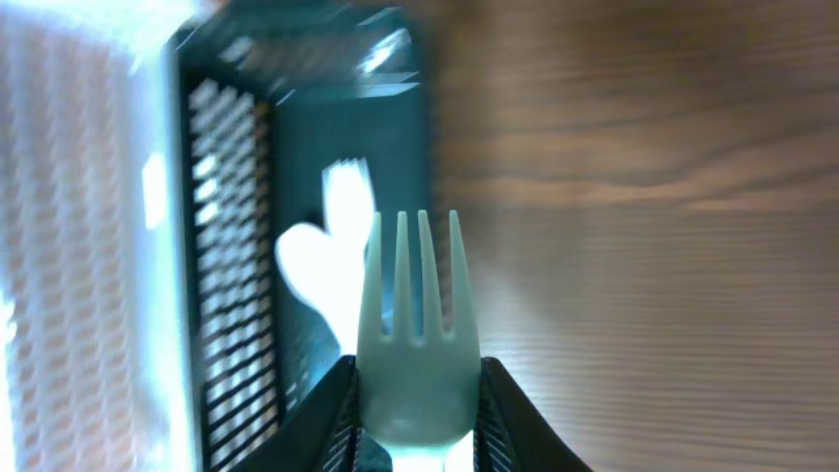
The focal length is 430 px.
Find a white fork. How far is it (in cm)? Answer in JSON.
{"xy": [417, 371], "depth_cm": 8.8}
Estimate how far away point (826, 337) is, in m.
0.236
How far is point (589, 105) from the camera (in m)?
0.251
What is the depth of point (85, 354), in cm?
27.3
